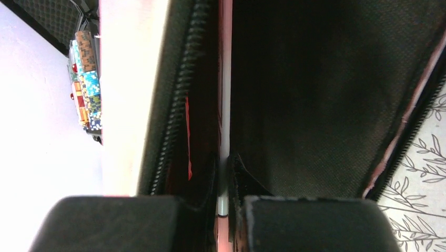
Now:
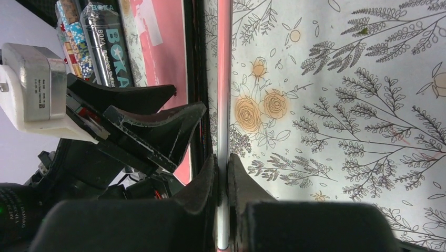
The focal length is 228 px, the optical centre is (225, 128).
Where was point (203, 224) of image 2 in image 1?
on the gripper
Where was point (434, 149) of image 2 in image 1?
out of view
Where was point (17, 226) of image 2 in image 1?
moved
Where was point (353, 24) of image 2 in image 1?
out of view
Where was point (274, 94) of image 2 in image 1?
out of view
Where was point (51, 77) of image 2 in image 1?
out of view
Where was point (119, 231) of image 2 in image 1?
on the gripper
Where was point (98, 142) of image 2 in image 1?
out of view
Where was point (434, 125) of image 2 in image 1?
out of view
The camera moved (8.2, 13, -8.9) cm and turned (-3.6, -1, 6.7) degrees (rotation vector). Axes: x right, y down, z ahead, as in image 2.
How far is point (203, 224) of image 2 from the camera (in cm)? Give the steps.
Match in image 1: it moves with the camera, so can't triangulate
Depth by eye ≈ 4.8 cm
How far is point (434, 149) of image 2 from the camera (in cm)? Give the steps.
Match in image 1: out of view, so can't triangulate
Depth by eye ≈ 13.6 cm
